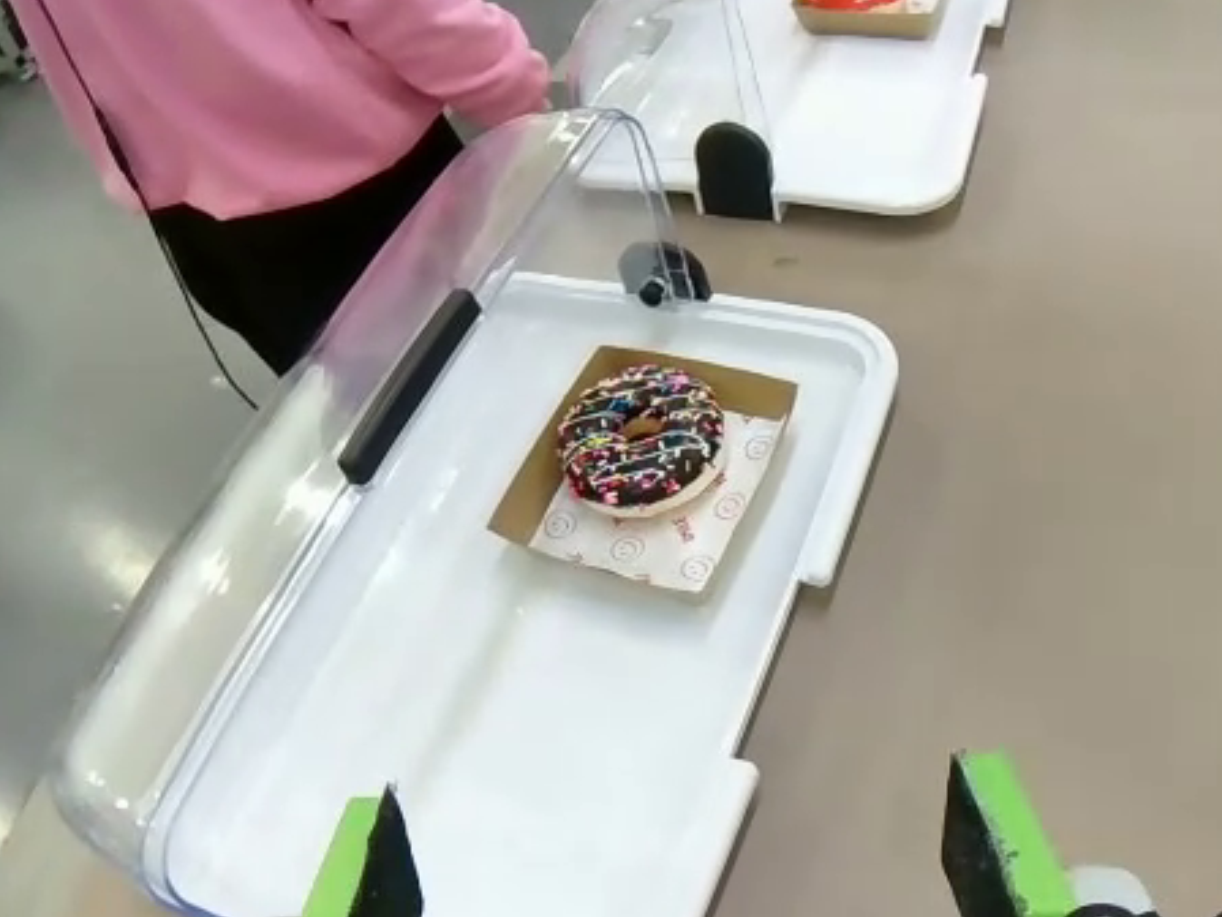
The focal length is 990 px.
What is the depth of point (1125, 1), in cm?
78.4
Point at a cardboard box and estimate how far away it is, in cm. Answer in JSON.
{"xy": [670, 551], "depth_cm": 51.5}
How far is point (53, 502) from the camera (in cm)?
205.2
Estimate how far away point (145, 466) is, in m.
2.049
